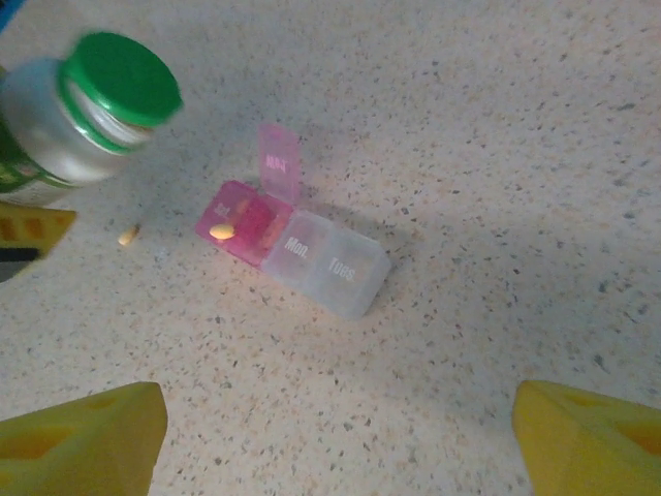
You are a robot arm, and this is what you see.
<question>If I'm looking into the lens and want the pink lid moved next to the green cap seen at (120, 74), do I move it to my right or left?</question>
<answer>right</answer>
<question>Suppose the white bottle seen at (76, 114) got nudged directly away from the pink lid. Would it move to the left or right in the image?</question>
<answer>left</answer>
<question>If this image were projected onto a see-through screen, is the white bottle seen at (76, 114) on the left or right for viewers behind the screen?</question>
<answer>right</answer>
